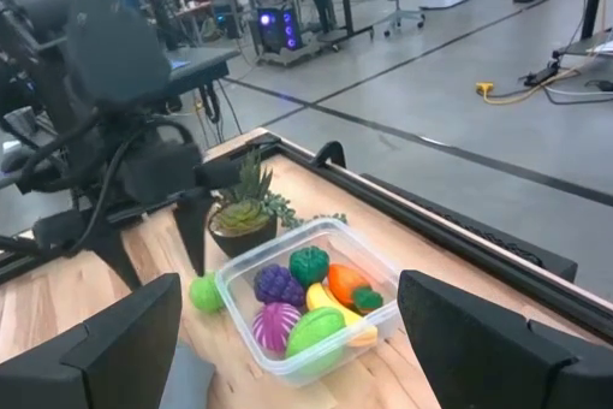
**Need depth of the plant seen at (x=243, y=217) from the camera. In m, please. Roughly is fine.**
0.53 m

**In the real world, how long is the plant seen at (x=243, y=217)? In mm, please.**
73 mm

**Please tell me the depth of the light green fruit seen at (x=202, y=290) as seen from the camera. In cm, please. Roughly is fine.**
49 cm

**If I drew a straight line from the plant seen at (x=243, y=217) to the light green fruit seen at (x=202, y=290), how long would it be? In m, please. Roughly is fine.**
0.11 m

